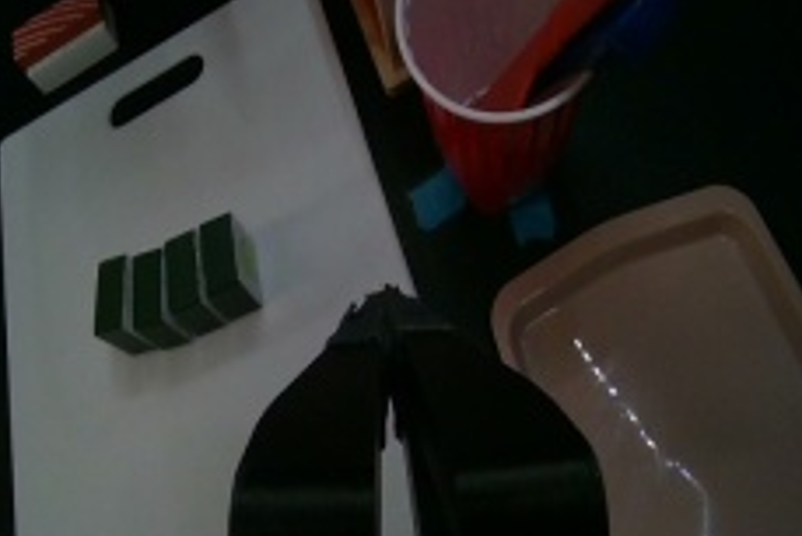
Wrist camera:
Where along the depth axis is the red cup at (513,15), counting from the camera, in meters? 0.317 m
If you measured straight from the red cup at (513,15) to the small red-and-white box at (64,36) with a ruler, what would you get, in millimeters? 350 mm
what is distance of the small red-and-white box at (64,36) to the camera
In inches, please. 17.3 in
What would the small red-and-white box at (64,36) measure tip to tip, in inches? 3.1 in
